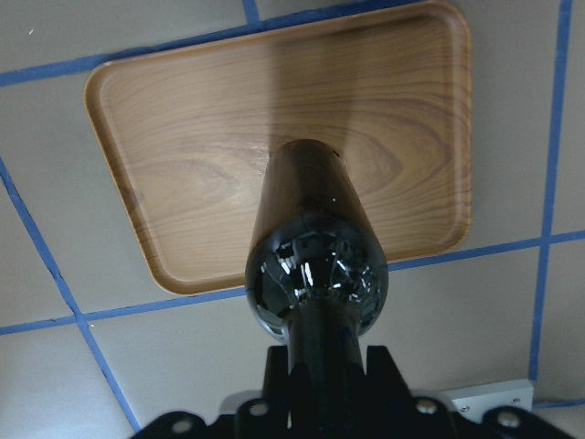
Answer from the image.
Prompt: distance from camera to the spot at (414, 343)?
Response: About 47.7 cm.

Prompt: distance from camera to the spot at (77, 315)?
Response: About 44.5 cm.

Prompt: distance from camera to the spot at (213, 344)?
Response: About 46.9 cm.

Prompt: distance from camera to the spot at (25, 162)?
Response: About 37.0 cm.

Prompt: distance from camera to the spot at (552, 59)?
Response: About 34.8 cm.

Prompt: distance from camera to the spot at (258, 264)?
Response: About 20.4 cm.

